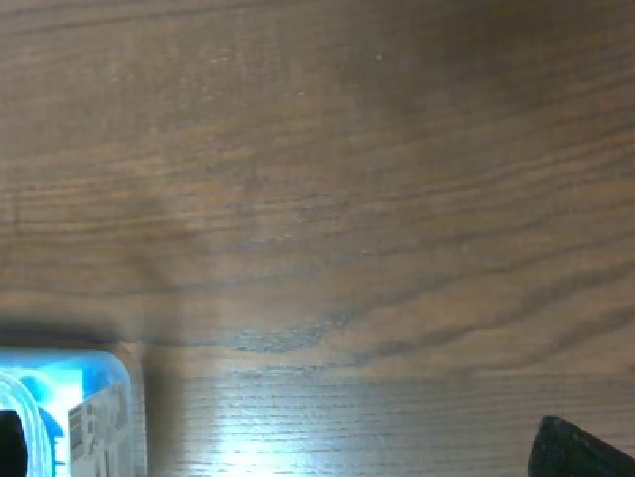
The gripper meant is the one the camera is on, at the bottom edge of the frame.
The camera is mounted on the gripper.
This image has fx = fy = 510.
**Question:** How far away along the pointing direction is the container at (37, 383) from the gripper fingertips? Tell me briefly.
**Answer:** Around 109 millimeters to go.

**Question:** distance left right from fingers to the container at (37, 383)? Tell me briefly.
**Answer:** Should be 105 millimeters to the left.

